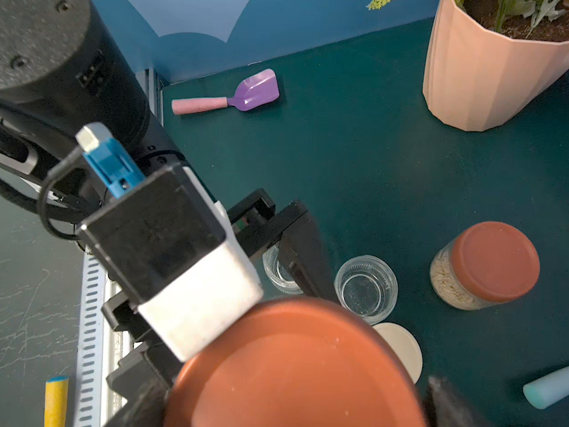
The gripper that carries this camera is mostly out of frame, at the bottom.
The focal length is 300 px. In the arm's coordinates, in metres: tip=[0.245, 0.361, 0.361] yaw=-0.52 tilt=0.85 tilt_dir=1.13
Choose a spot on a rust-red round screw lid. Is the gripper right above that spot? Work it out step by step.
Rust-red round screw lid: pixel (287, 376)
Going straight down, the gripper lands at: (287, 398)
Offset right in the image ≈ 0.001 m
Offset up in the image ≈ 0.006 m
Image right, in the arm's axes = (cos(yaw), sin(yaw)) = (cos(-0.52), sin(-0.52)) = (0.868, -0.497)
Image up, in the arm's axes = (-sin(yaw), cos(yaw)) = (0.497, 0.868)
Move = offset right · image right + offset up · image up = 0.001 · (0.868, -0.497) + 0.006 · (0.497, 0.868) = (0.004, 0.005) m
New position = tip + move = (0.245, 0.361) + (0.004, 0.005) = (0.249, 0.366) m
Length of the move = √(0.004² + 0.005²) = 0.006 m
Lined up (within 0.02 m)? 0.006 < 0.02, so yes
